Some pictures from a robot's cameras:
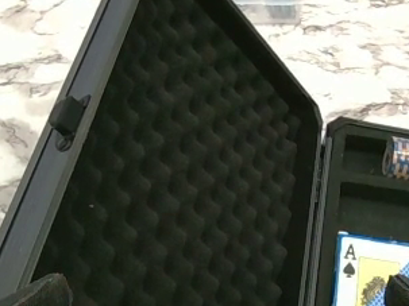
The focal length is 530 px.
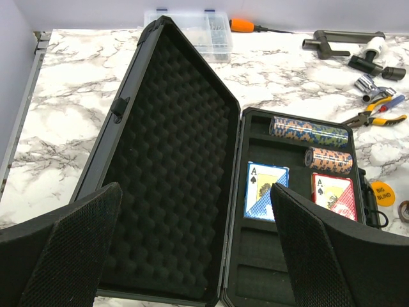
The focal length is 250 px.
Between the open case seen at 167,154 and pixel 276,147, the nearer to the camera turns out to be the open case seen at 167,154.
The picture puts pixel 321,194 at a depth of 389 millimetres.
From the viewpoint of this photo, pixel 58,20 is 598 millimetres away.
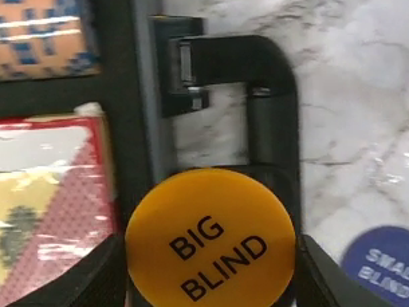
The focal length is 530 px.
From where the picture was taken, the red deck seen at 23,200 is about 196 millimetres away.
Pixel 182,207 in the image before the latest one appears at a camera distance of 332 millimetres.
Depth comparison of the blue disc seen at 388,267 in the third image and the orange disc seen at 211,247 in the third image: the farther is the blue disc.
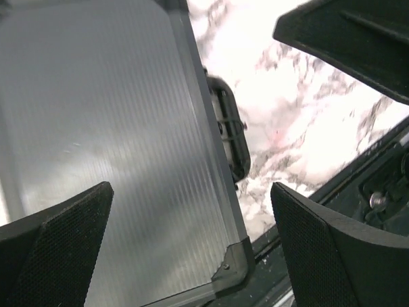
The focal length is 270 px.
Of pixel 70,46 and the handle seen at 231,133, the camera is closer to pixel 70,46.
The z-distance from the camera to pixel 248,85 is 384 millimetres.
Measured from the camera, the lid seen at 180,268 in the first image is 323 millimetres away.
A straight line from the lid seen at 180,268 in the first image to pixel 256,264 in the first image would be 74 millimetres long.
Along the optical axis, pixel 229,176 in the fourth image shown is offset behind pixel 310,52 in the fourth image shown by 121 millimetres.
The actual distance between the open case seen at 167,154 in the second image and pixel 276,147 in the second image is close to 213 millimetres.
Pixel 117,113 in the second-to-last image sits 194 millimetres from the camera.
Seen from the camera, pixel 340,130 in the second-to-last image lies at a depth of 244 millimetres.
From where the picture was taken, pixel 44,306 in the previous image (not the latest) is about 93 millimetres away.
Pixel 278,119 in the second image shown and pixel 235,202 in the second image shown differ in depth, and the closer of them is pixel 235,202 in the second image shown.
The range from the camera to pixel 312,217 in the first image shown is 411 millimetres.
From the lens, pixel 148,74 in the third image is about 190 millimetres away.
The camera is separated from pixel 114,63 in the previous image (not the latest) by 190 millimetres.
